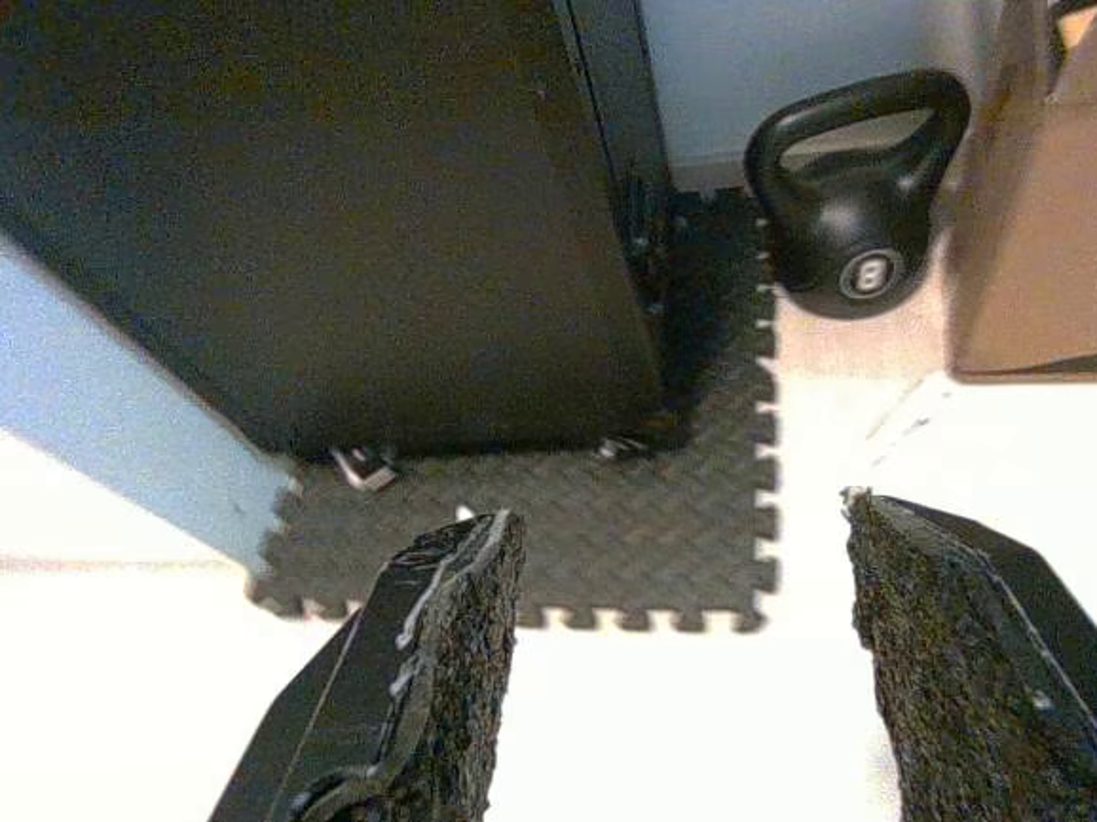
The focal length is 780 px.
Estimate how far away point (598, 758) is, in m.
0.69
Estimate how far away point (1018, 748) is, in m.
0.07
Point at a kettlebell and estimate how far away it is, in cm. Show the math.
Location: (858, 190)
Opposite edges: (842, 88), (906, 295)
Size in the image = sqrt((906 - 842)^2 + (295 - 88)^2) = 217 px
Actual size: about 23.0 cm
Distance from the camera = focal length * actual size / size in the image = 780 * 23.0 / 217 = 82.7 cm
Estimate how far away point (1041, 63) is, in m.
0.53
